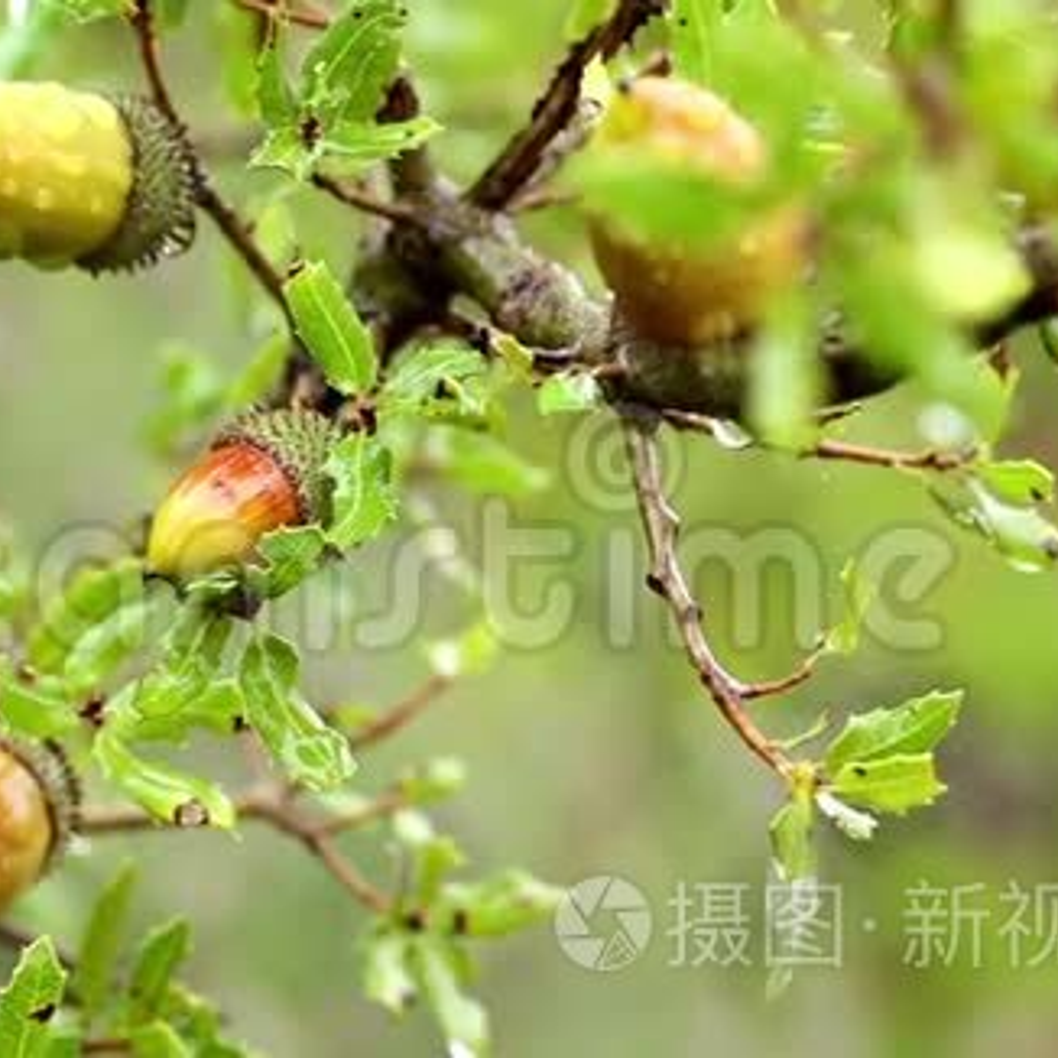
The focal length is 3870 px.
Input: Tell me the width of the red-orange acorn seen at <696, 270> in the real world. Tell me briefly.
Output: Close to 17 millimeters.
Input: How far from the camera would you say the acorn seen at <47, 173> is? Answer in a sentence.
Output: That's 370 millimeters.
Input: what is distance of the red-orange acorn seen at <696, 270> to the camera
Tell me briefly.
Output: Looks like 317 millimeters.
Input: What is the longest dimension of the brown branch seen at <686, 598>? Tell me briefly.
Output: Around 35 millimeters long.
